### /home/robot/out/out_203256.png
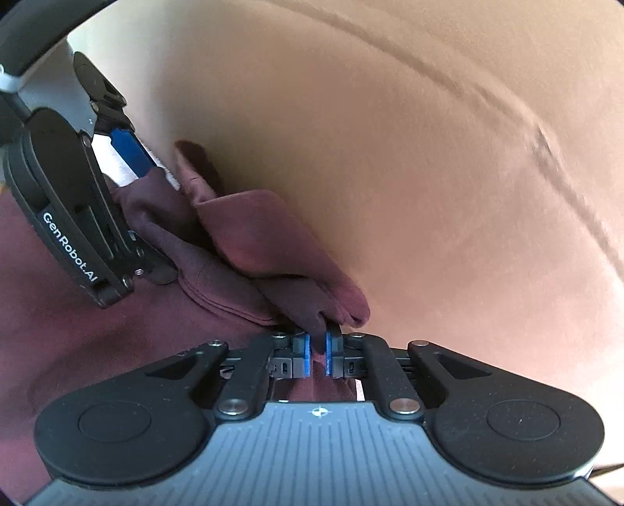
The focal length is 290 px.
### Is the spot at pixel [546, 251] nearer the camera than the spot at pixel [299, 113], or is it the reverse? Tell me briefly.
The spot at pixel [546, 251].

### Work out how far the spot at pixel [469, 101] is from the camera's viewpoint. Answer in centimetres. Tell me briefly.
9.4 cm or so.

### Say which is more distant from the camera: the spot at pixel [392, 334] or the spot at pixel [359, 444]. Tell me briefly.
The spot at pixel [392, 334] sits farther back.

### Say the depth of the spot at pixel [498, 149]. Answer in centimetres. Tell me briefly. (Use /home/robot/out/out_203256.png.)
9.7 cm.

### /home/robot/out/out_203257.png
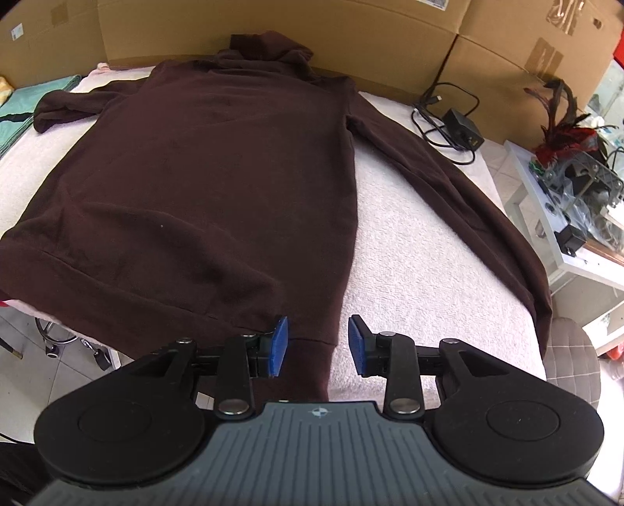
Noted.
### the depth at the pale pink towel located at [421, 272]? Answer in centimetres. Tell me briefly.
Roughly 25.0 cm from the viewpoint.

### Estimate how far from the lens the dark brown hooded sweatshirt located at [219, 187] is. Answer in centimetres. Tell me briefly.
Maybe 25.9 cm.

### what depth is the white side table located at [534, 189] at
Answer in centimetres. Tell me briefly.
About 38.3 cm from the camera.

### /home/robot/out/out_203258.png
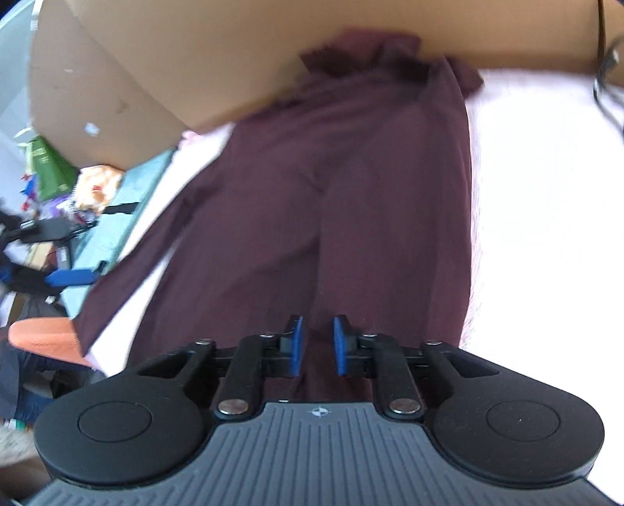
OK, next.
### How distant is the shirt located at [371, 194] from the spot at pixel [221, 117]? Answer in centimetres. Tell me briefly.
Roughly 39.3 cm in a straight line.

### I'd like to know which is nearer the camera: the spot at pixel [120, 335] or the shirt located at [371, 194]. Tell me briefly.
The shirt located at [371, 194].

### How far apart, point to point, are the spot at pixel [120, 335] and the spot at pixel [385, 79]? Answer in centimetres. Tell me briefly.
It comes to 48.8 cm.

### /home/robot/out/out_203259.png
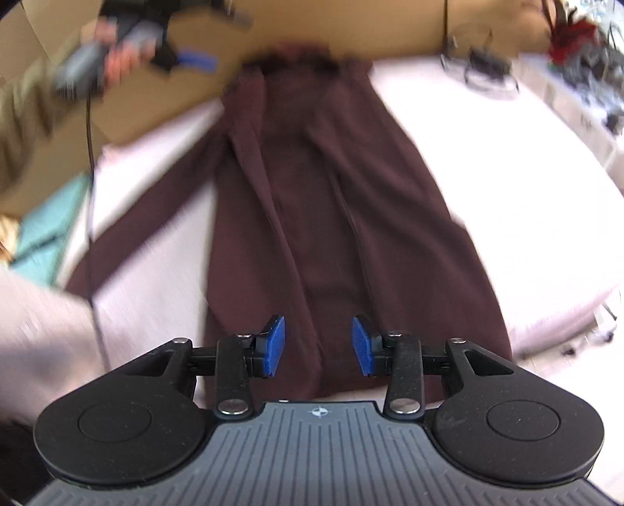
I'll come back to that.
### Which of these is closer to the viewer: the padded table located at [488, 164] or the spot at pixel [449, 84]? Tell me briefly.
The padded table located at [488, 164], by the look of it.

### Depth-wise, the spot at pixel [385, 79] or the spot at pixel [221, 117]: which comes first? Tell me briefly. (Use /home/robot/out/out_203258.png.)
The spot at pixel [385, 79] is nearer.

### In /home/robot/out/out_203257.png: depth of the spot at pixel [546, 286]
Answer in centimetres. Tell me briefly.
25.2 cm or so.

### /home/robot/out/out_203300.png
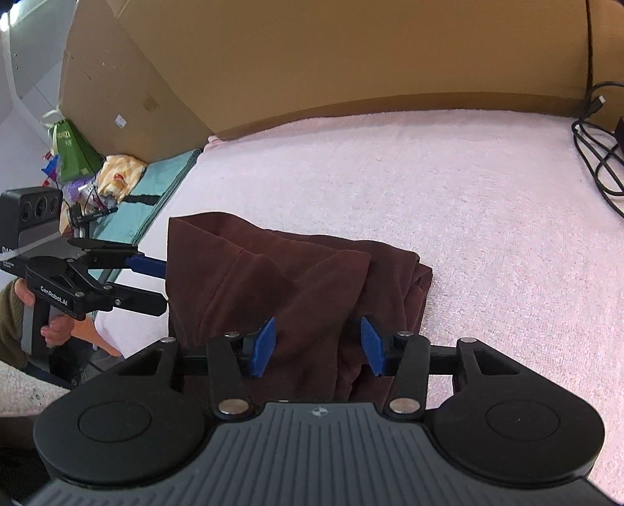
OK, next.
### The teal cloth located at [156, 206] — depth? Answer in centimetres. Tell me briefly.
Its depth is about 59.0 cm.

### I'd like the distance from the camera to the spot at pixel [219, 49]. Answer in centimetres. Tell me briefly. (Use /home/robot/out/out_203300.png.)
34.8 cm or so.

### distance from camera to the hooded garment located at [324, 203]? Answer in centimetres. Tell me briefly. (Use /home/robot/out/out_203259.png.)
I'd say 27.7 cm.

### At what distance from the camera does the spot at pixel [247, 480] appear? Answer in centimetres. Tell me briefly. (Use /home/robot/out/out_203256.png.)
About 3.8 cm from the camera.

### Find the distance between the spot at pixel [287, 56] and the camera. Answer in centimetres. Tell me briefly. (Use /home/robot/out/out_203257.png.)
That's 37.7 cm.

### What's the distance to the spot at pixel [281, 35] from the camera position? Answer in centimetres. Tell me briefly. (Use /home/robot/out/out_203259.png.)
Depth: 37.2 cm.

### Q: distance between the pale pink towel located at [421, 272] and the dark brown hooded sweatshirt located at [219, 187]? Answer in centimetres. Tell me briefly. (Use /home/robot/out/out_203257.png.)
About 20.4 cm apart.

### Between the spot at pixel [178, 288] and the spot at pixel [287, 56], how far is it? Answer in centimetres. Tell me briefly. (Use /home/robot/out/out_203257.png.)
Close to 39.2 cm.

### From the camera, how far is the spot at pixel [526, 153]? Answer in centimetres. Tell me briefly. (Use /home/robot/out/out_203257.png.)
It's about 45.4 cm away.

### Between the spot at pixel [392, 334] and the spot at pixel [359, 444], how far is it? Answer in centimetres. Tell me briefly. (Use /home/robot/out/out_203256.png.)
Roughly 16.4 cm.

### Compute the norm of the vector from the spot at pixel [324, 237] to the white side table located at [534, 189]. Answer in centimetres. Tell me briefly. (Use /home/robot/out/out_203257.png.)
~39.8 cm

